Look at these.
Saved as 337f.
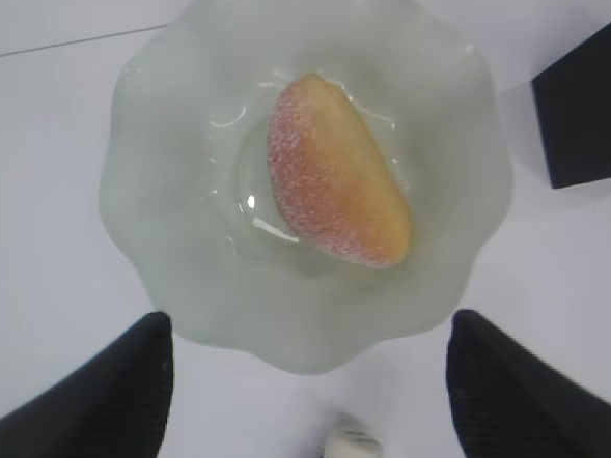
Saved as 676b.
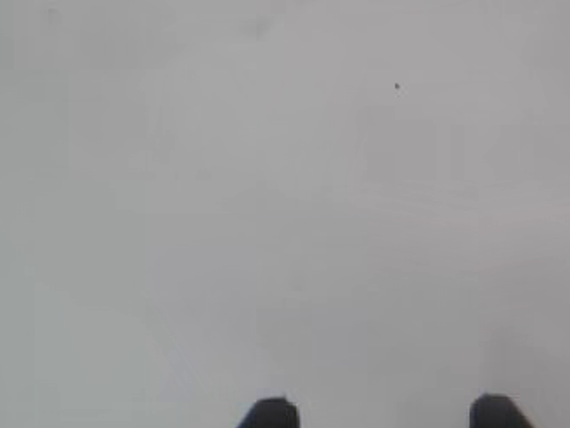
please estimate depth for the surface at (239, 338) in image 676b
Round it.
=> About 0.36 m.
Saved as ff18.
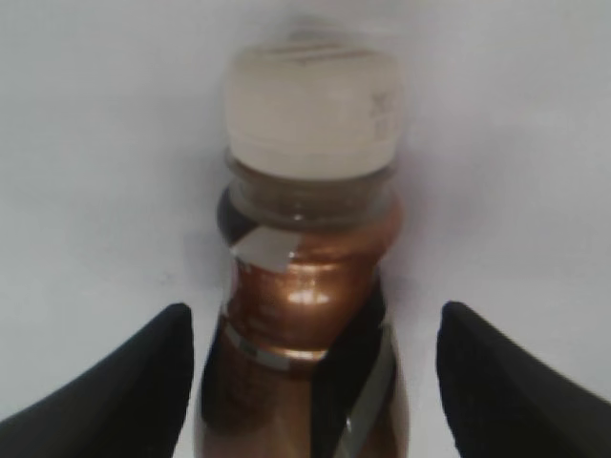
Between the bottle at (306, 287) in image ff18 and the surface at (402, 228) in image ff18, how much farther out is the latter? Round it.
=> I'd say 0.04 m.
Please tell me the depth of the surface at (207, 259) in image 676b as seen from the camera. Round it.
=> The camera is 0.36 m from the surface at (207, 259) in image 676b.
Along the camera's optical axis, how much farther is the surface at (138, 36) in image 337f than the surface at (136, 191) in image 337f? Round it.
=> Close to 0.05 m.
